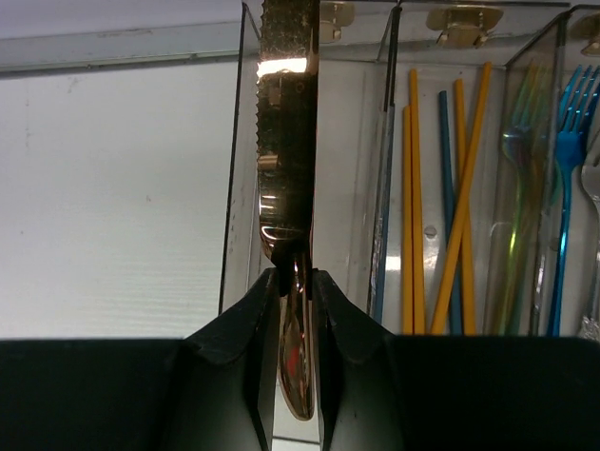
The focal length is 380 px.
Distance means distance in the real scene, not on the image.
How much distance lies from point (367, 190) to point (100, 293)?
7.77 inches

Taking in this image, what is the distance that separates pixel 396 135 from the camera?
24.2cm

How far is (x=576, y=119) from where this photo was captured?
0.23 m

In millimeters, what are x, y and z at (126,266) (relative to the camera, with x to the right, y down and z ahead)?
(-120, 29, 258)

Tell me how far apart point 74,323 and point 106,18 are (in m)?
0.21

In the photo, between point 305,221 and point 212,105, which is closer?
point 305,221

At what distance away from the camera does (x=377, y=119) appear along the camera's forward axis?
0.24 m

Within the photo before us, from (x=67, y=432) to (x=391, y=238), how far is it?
22.8cm

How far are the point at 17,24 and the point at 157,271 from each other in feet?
0.67

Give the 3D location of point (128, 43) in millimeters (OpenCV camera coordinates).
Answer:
(-121, -129, 260)

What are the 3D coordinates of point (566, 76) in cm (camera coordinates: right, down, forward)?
(16.2, -9.1, 22.8)

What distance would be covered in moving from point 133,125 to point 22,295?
14.7 centimetres

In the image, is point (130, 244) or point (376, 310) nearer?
point (376, 310)

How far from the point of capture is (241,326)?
0.284 feet

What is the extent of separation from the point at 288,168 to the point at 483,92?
174 mm

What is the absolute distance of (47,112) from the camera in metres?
0.26

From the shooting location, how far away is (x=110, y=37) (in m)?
0.26

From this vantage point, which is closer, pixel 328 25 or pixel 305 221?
pixel 305 221

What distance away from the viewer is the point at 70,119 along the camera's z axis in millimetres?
261

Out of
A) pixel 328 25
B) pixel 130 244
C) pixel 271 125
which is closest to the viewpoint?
pixel 271 125

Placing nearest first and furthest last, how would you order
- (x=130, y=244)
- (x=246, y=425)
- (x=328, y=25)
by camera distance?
(x=246, y=425) < (x=328, y=25) < (x=130, y=244)

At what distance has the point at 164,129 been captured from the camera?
0.838 feet

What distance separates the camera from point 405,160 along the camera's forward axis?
239mm
